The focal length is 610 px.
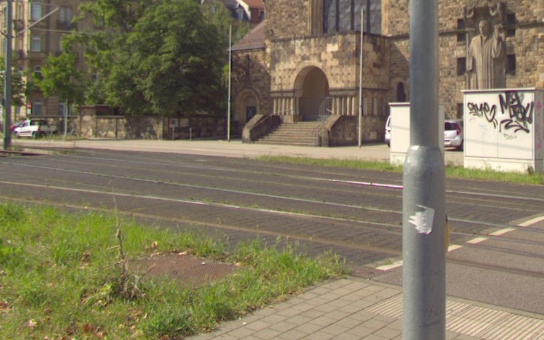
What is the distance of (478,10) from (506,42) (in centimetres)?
250

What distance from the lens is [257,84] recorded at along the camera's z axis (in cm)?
4782

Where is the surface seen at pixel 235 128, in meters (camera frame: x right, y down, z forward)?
(-2.88, -3.23, 49.65)

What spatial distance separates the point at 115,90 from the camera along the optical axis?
4705cm

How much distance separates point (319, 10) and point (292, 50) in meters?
5.39

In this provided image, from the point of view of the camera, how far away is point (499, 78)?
33.7 meters

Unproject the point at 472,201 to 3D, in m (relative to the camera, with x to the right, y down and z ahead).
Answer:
(3.53, 0.56, 10.65)

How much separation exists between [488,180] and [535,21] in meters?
22.0

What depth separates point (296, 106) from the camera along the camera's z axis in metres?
41.0

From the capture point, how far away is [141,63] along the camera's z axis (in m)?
51.2

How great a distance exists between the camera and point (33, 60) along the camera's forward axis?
73048 millimetres

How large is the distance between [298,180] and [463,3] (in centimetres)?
2494

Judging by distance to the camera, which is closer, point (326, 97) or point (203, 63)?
point (326, 97)

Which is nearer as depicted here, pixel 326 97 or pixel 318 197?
pixel 318 197

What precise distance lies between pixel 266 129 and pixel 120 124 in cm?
1452

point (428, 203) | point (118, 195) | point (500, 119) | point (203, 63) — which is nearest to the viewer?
point (428, 203)

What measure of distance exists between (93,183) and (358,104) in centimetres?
2542

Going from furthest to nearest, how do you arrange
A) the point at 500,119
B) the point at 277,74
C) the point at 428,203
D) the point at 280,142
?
1. the point at 277,74
2. the point at 280,142
3. the point at 500,119
4. the point at 428,203

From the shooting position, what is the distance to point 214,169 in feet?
59.6

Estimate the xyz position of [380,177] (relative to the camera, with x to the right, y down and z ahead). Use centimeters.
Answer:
(268, 19, 1499)

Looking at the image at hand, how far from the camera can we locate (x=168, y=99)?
45.0 meters

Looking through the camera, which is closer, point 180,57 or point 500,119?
point 500,119

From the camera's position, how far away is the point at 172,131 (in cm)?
4633
